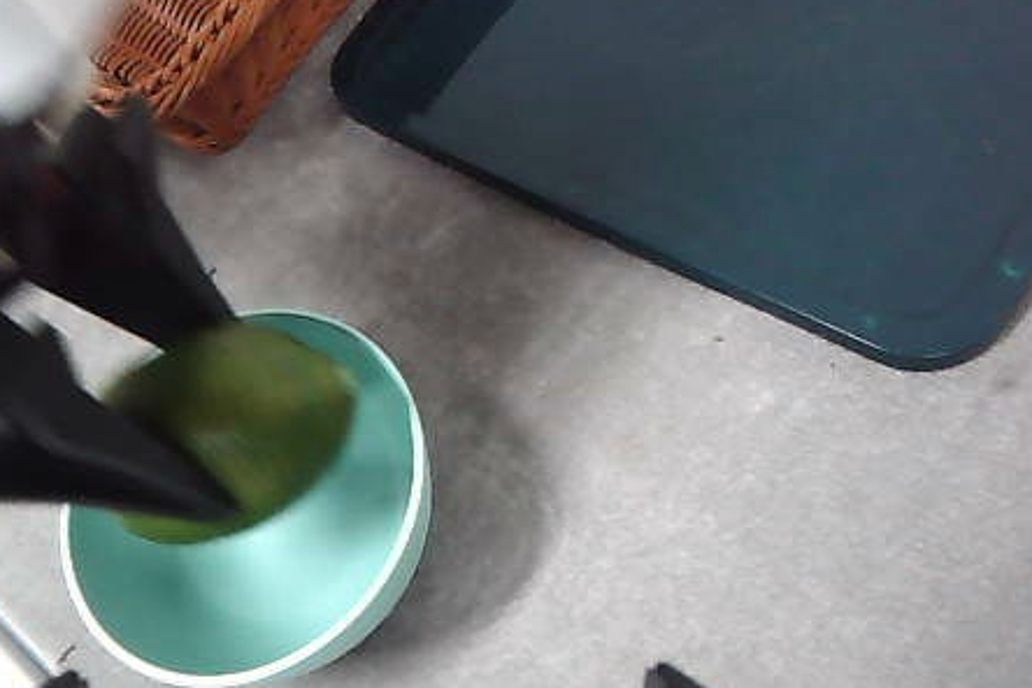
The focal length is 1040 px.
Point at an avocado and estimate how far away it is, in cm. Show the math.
Location: (235, 426)
Opposite edges: (185, 346), (271, 516)
Span in pixels = sqrt((271 - 185)**2 + (516 - 346)**2) = 191 px
Real span ~ 5.1 cm
Distance from the camera = focal length * real span / span in pixels = 1040 * 5.1 / 191 = 27.8 cm
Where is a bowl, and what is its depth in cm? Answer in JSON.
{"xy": [303, 579], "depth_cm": 35.0}
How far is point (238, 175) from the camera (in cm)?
43.8
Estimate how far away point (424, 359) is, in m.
0.373
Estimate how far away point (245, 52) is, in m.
0.401
